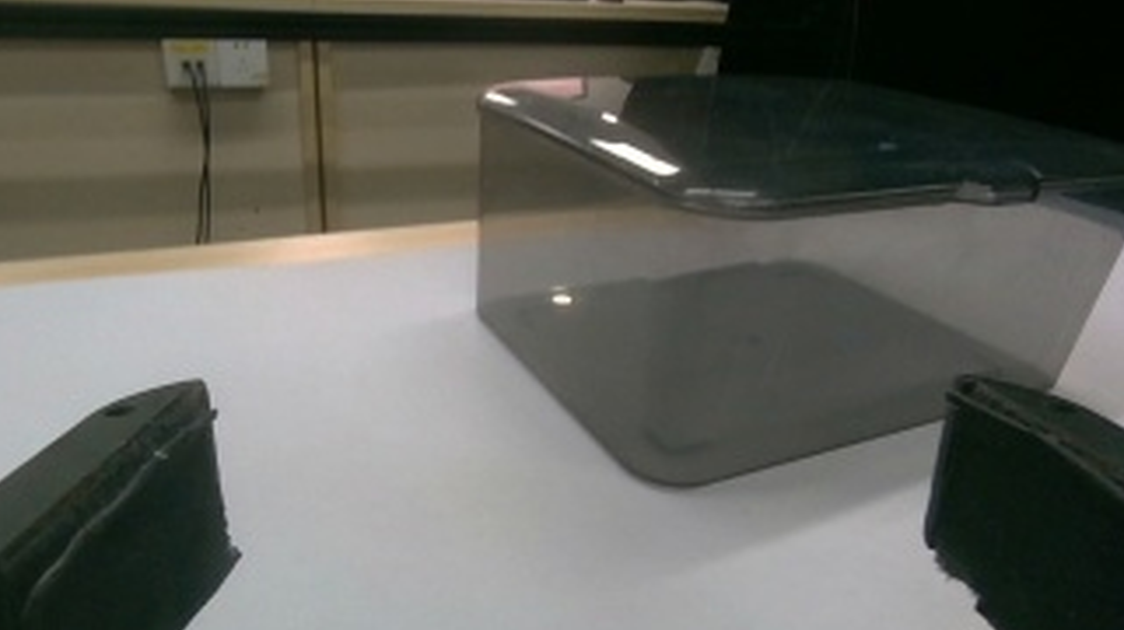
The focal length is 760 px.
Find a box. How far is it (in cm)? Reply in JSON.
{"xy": [786, 271], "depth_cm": 22.5}
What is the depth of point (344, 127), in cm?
148.1
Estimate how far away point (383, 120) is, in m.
1.507
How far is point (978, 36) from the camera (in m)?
1.224
